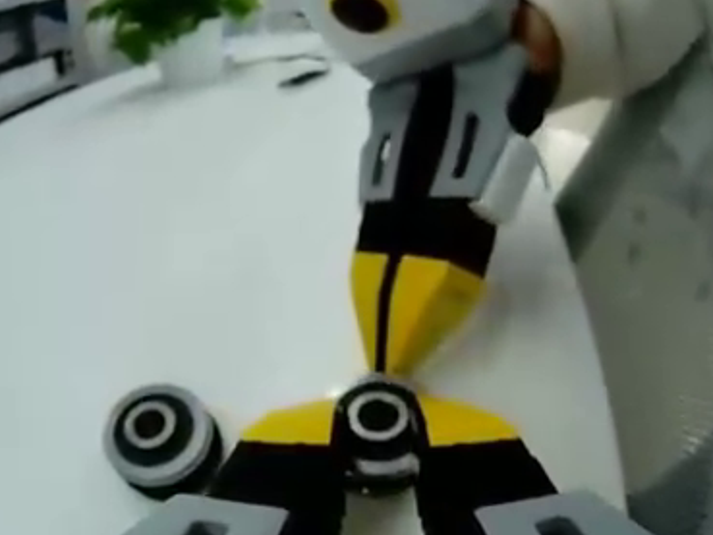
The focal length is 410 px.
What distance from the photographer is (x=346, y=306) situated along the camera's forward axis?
0.653 feet

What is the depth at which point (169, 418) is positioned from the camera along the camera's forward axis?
12.3 centimetres

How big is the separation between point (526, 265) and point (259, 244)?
0.516 ft

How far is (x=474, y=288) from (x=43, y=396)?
7.79 inches

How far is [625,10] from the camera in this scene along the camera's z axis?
0.16 metres

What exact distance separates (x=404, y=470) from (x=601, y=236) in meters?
0.21

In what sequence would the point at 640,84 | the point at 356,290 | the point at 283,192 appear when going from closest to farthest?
1. the point at 356,290
2. the point at 640,84
3. the point at 283,192

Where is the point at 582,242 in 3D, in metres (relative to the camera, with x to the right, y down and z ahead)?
(0.159, -0.014, 0.258)

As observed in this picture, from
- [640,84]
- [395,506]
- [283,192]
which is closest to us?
[395,506]

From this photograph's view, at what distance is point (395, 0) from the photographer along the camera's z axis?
0.12m

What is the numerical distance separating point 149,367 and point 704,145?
1.022 ft

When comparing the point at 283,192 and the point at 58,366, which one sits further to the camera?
the point at 283,192

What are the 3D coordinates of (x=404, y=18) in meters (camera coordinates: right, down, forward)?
(0.017, -0.089, 0.127)

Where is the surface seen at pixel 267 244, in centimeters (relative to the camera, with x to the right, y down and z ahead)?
(-5.4, -1.3, 24.6)

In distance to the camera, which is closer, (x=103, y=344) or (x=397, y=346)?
(x=397, y=346)

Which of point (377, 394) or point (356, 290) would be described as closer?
point (377, 394)

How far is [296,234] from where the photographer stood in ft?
0.83

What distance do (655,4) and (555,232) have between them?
0.533 feet

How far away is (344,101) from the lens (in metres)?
0.52

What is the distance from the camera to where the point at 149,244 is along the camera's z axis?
0.25 metres

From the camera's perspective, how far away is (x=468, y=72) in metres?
0.14

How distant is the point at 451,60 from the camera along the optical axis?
147 mm

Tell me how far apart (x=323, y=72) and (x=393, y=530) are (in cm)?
70.9
